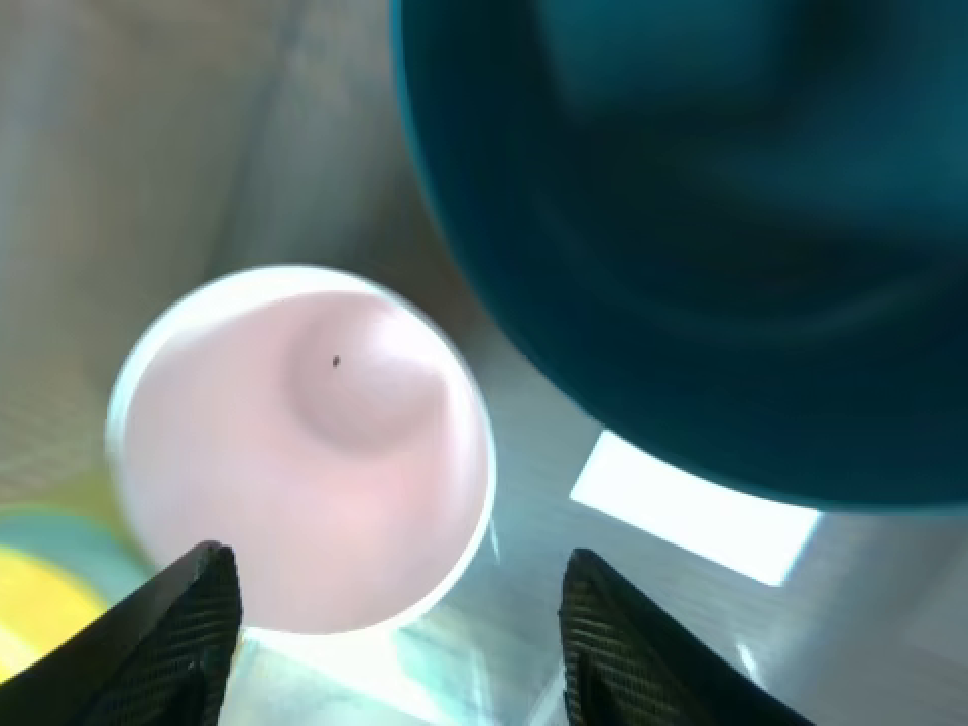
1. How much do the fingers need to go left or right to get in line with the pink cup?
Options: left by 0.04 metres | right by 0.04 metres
left by 0.04 metres
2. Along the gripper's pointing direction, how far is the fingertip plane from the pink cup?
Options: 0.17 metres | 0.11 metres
0.11 metres
